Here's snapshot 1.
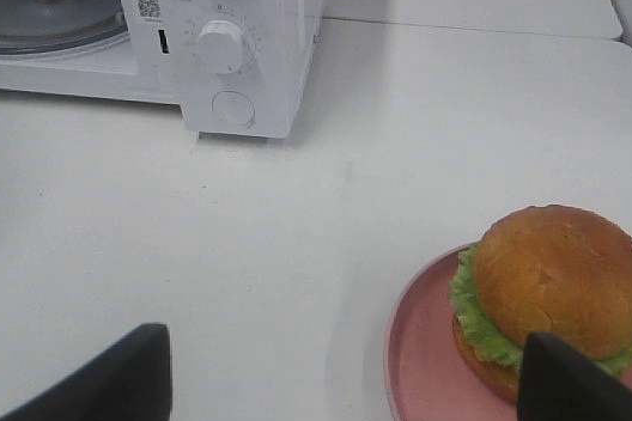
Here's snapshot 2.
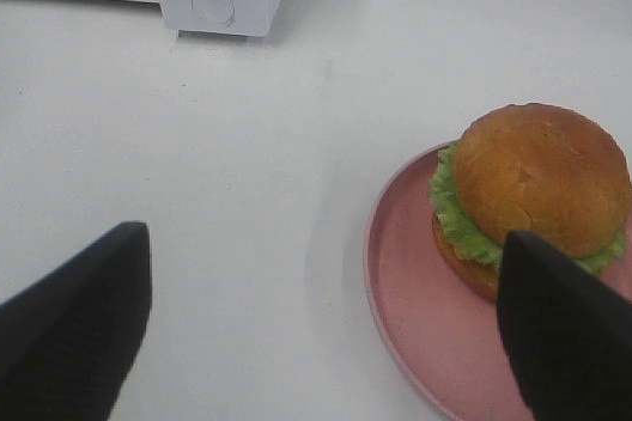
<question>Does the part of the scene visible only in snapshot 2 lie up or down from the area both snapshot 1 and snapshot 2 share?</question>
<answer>down</answer>
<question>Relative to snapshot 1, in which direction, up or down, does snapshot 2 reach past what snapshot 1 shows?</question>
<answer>down</answer>
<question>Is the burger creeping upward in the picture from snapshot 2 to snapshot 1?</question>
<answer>no</answer>
